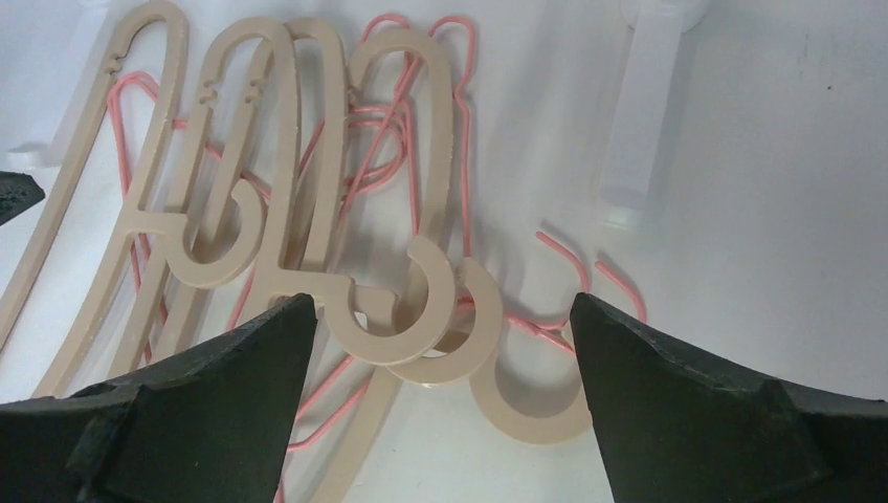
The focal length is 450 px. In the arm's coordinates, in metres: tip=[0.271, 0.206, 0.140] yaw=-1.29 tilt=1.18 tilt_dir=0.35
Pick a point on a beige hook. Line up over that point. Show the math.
Beige hook: pixel (177, 41)
Going straight down, the gripper lands at: (481, 337)
Error right in the picture ≈ -0.257 m
Error up in the picture ≈ 0.258 m
Picture right, in the arm's axes = (cos(yaw), sin(yaw)) = (cos(-1.29), sin(-1.29)) = (0.277, -0.961)
Picture up, in the arm's axes = (-sin(yaw), cos(yaw)) = (0.961, 0.277)
Move = error right × picture right + error up × picture up = -0.257 × (0.277, -0.961) + 0.258 × (0.961, 0.277) = (0.177, 0.318) m
Target = tip + move = (0.271, 0.206) + (0.177, 0.318) = (0.448, 0.524) m
Length of the move = √(0.177² + 0.318²) = 0.364 m
Already lined up (within 0.02 m)? 0.364 ≥ 0.02, so no
